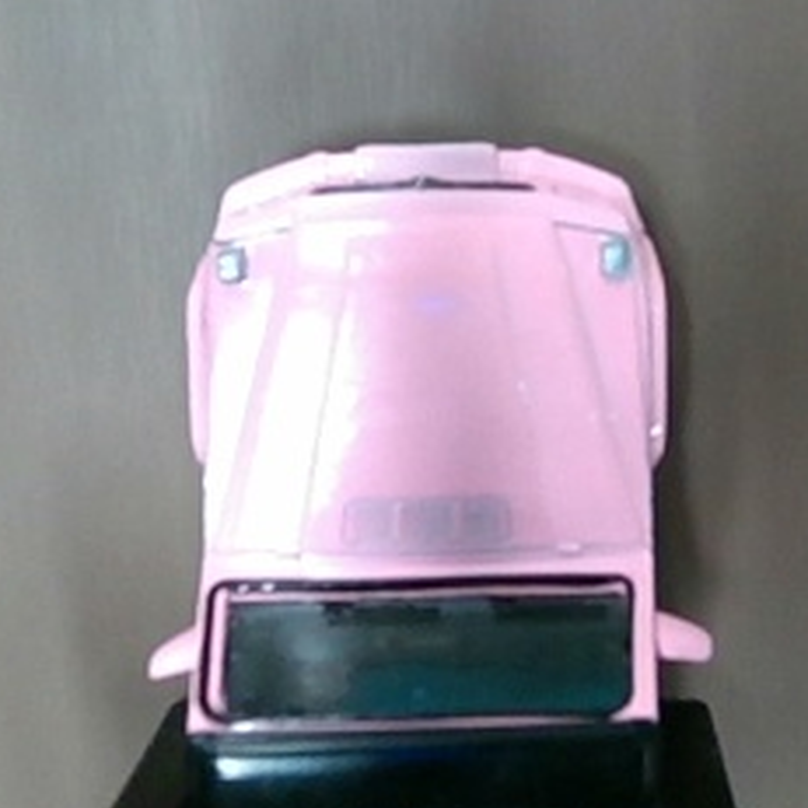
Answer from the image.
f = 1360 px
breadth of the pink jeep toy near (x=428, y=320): 4.9 cm
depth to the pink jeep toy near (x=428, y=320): 13.8 cm
